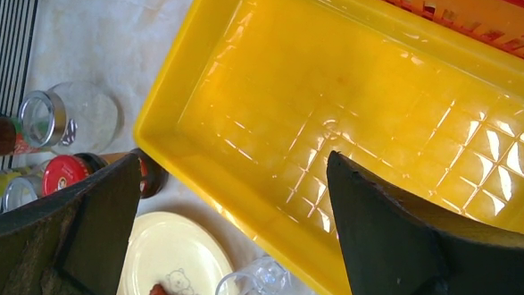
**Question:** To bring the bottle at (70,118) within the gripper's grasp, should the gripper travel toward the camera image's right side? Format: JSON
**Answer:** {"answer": "no"}

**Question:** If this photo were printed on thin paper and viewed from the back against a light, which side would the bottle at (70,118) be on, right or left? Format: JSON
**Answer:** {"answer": "right"}

